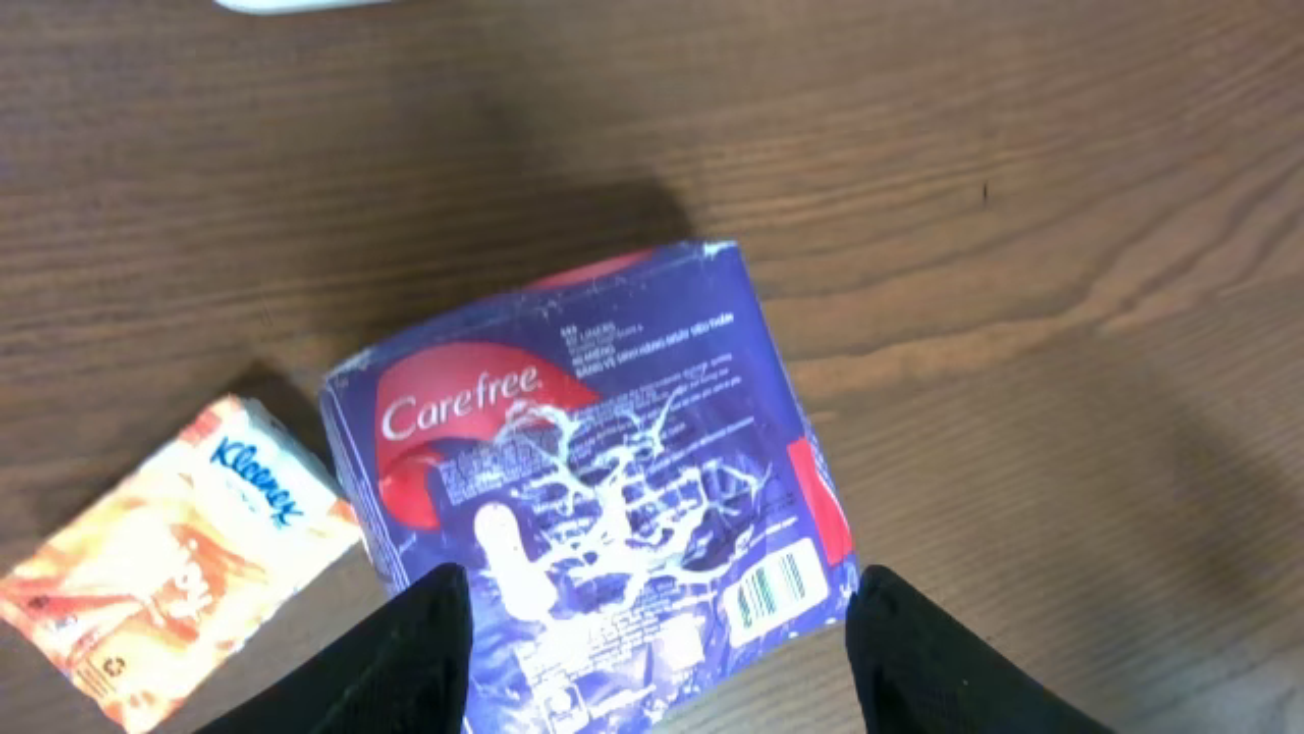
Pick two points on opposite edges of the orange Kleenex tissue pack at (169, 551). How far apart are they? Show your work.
Real size ~ 5.1 cm
Edge pixels: (113, 490), (249, 637)
Size in pixels = sqrt((249 - 113)**2 + (637 - 490)**2) = 200 px
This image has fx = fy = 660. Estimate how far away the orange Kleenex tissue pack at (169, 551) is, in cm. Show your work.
Depth = focal length * real size / size in pixels = 660 * 5.1 / 200 = 16.8 cm
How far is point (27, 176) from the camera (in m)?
0.196
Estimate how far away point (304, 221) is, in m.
0.215
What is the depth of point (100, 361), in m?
0.196
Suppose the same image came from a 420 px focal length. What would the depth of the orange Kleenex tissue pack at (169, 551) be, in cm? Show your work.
Depth = focal length * real size / size in pixels = 420 * 5.1 / 200 = 10.7 cm
